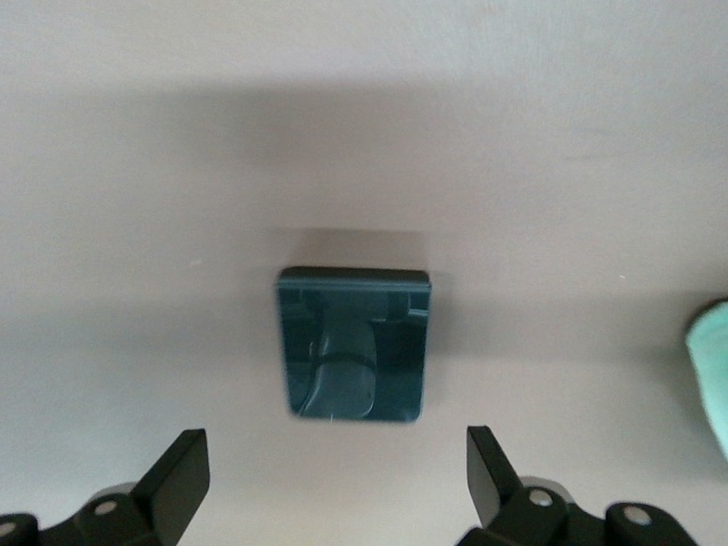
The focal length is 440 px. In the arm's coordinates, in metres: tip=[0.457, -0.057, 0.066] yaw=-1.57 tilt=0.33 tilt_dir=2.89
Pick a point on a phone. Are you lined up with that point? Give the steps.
Phone: at (353, 341)
Where the gripper would land: (353, 342)
Error right in the image ≈ 0.000 m
Error up in the image ≈ 0.000 m
Image right, in the arm's axes = (cos(yaw), sin(yaw)) = (cos(-1.57), sin(-1.57)) = (0.001, -1.000)
Image up, in the arm's axes = (-sin(yaw), cos(yaw)) = (1.000, 0.001)
Move = error right × image right + error up × image up = 0.000 × (0.001, -1.000) + 0.000 × (1.000, 0.001) = (0.000, 0.000) m
New position = tip + move = (0.457, -0.057) + (0.000, 0.000) = (0.457, -0.057) m
Length of the move = √(0.000² + 0.000²) = 0.000 m
Lined up (within 0.02 m)? 0.000 < 0.02, so yes
